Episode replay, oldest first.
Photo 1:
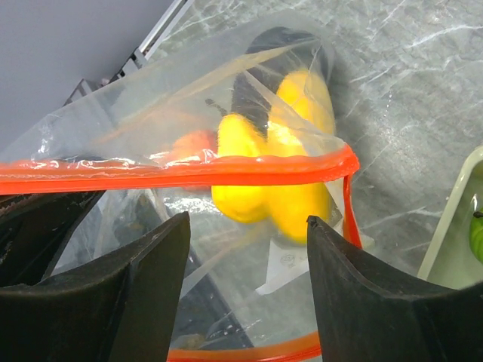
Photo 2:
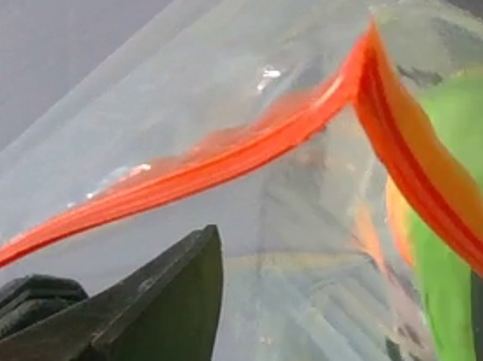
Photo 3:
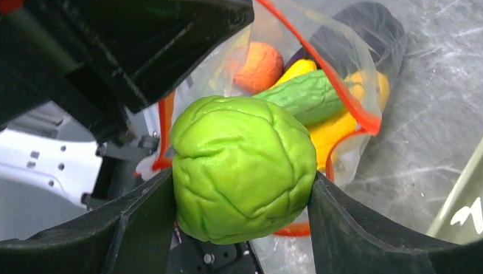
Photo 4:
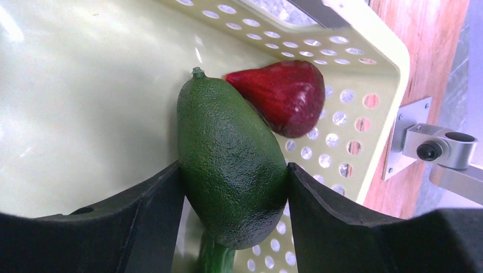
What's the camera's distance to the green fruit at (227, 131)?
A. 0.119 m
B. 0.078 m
A.
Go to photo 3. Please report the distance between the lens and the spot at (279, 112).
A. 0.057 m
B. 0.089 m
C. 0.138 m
C.
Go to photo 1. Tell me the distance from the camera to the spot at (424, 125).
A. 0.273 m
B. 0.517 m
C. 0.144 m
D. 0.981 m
A.
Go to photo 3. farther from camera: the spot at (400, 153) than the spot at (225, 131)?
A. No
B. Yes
B.
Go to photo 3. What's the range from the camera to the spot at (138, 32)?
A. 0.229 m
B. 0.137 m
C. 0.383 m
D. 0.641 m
B.
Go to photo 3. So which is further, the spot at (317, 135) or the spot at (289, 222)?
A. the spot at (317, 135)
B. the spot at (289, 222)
A.
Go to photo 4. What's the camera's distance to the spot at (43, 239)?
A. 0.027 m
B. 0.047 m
B.
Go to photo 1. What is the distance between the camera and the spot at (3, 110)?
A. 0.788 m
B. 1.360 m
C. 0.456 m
C.
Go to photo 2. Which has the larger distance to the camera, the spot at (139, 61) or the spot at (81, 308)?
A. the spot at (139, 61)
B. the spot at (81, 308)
A.
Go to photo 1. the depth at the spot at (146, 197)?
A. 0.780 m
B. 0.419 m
B.
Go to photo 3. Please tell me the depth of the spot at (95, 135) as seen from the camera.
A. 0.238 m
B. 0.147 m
B.
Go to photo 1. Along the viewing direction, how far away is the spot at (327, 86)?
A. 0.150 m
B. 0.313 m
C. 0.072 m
B.
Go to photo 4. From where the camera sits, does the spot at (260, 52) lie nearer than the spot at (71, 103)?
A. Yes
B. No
B.
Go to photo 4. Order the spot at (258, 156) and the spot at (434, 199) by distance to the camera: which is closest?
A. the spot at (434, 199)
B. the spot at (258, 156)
B.
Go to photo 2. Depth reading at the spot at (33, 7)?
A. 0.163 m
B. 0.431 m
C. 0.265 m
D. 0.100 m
B.
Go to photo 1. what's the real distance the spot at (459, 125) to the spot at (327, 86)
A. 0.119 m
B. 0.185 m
A.
